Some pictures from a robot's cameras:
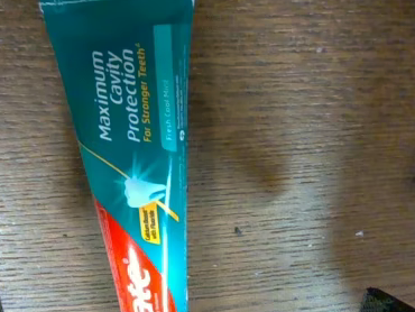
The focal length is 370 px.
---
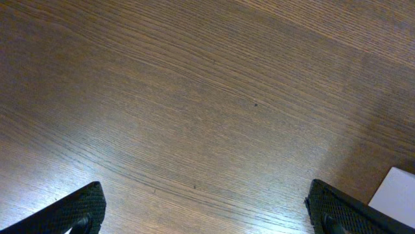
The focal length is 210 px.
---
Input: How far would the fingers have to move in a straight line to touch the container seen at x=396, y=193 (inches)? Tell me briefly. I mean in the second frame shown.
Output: The straight-line distance between the gripper tips and the container seen at x=396, y=193 is 11 in.
